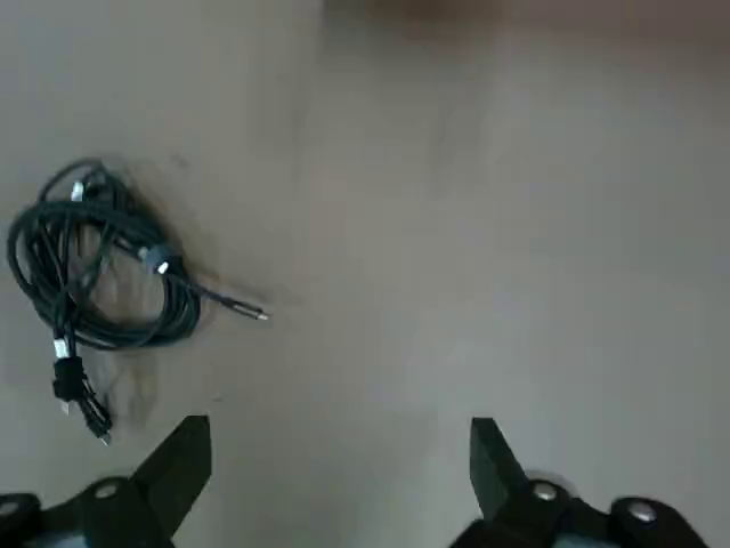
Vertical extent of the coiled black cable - 24 mm
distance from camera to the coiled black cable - 372 mm
